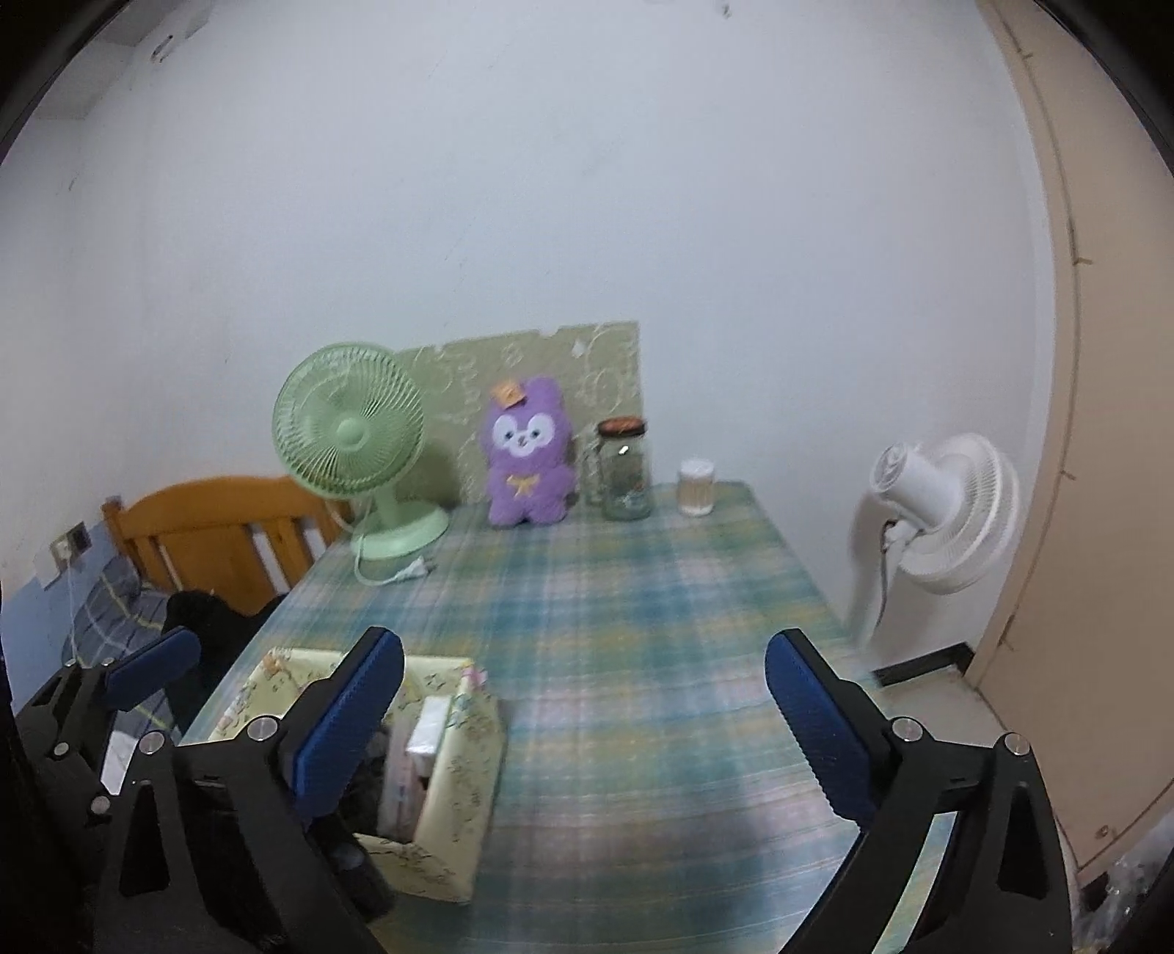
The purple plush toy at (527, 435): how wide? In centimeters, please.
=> Best guess: 12.1 cm.
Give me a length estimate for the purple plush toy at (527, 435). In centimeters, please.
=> around 21.8 cm
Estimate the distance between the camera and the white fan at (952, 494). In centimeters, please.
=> Approximately 56.1 cm.
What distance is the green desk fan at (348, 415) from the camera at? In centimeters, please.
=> Approximately 50.9 cm.
